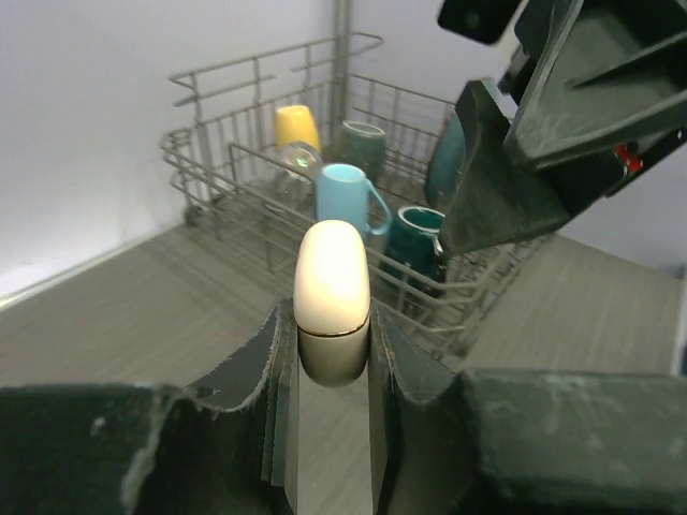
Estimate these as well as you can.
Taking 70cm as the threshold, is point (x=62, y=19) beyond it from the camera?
No

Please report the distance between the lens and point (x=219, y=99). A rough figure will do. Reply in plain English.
Maybe 68cm.

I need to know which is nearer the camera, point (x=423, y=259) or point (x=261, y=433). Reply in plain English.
Closer: point (x=261, y=433)

